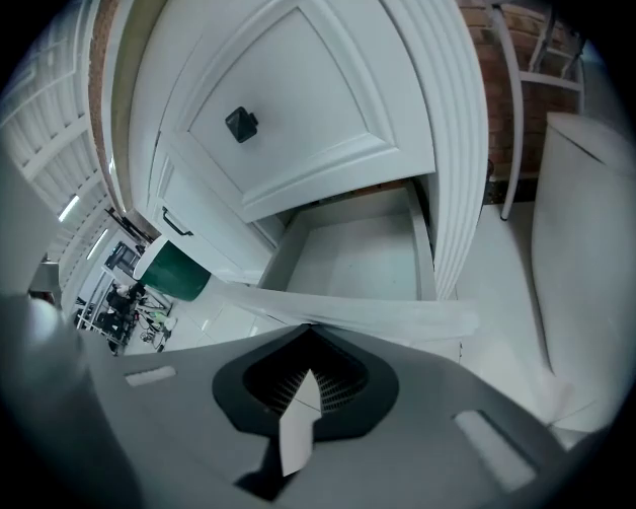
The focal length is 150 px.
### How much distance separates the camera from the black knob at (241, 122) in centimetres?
Around 11.2 cm

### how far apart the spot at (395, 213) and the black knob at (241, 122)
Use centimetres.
Around 25.2 cm

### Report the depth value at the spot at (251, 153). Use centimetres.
Around 14.7 cm

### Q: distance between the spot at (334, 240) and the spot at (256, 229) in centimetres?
Around 15.2 cm

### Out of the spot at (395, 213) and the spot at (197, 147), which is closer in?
The spot at (197, 147)

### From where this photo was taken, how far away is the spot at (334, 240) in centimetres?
Around 28.5 cm

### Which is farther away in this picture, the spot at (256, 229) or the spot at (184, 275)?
The spot at (184, 275)

